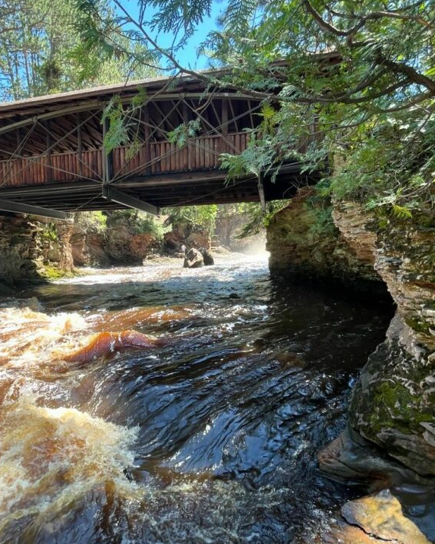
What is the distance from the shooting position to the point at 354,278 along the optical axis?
9.06 metres

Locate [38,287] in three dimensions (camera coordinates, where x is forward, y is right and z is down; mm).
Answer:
(11978, -7188, 659)

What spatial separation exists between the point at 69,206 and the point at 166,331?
32.5 ft

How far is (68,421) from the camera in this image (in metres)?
3.30

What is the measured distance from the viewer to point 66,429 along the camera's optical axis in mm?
3162

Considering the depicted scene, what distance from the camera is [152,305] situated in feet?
29.1

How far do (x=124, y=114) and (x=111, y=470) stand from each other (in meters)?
2.92

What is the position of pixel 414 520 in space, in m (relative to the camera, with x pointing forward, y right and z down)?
(1.99, 1.19, 1.53)

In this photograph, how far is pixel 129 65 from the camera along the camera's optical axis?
2528 millimetres

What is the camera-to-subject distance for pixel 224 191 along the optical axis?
1168 centimetres

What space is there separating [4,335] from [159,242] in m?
20.7

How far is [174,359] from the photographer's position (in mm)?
4996

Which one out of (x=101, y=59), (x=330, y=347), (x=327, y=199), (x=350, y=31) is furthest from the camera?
(x=327, y=199)

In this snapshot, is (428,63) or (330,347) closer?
(428,63)

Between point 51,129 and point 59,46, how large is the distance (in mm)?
12672

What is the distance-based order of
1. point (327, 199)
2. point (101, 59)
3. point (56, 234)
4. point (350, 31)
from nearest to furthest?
point (350, 31) < point (101, 59) < point (327, 199) < point (56, 234)

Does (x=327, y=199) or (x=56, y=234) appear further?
(x=56, y=234)

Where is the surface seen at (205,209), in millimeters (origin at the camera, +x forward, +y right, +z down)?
(25601, -1140, -4816)

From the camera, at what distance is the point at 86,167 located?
9933 mm

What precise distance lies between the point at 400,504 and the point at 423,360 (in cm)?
112

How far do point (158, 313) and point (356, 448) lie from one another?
5.72 metres

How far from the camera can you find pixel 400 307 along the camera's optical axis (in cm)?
318

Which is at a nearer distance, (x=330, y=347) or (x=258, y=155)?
(x=258, y=155)
